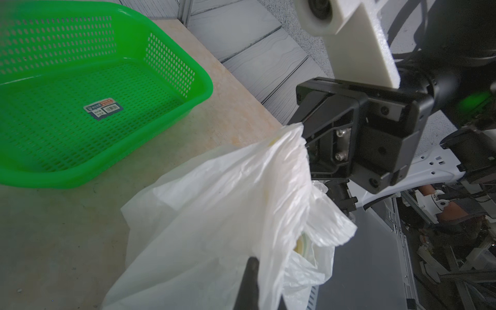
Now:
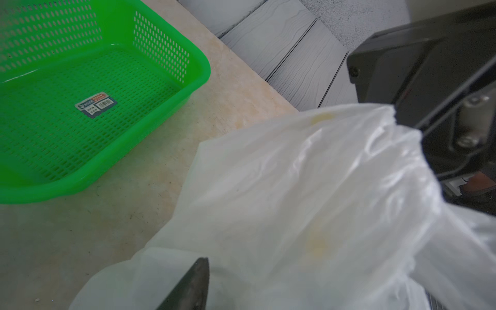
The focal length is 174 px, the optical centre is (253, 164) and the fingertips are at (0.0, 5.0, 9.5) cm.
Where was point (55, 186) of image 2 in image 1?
[52, 177]
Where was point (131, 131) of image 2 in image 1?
[133, 135]
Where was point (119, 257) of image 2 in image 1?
[109, 254]
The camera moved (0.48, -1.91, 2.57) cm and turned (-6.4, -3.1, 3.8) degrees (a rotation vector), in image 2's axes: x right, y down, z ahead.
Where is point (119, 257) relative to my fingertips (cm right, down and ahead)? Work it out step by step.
In image 1: (109, 254)
Lens distortion: small
With the camera's turn undone = (109, 254) rotated by (6.4, 3.1, -3.8) degrees = (136, 236)
Parallax in y = 236 - 257 = -21 px
Pixels from centre = 236 - 164 = 72 px
Depth = (focal length × move down - pixels from centre × move ahead) / parallax = (174 × (-1.91) - 72 × 2.57) / (-21) = (-332.34 - 185.04) / (-21) = -517.38 / (-21) = 24.6 cm
Right of the camera ≈ -19.2 cm
Down from the camera ≈ 12.4 cm
Offset = (right, down, depth) - fingertips = (-19.2, 12.4, 24.6) - (0.0, 5.0, 9.5) = (-19.2, 7.4, 15.1) cm
Is that point where the fingertips would close? no
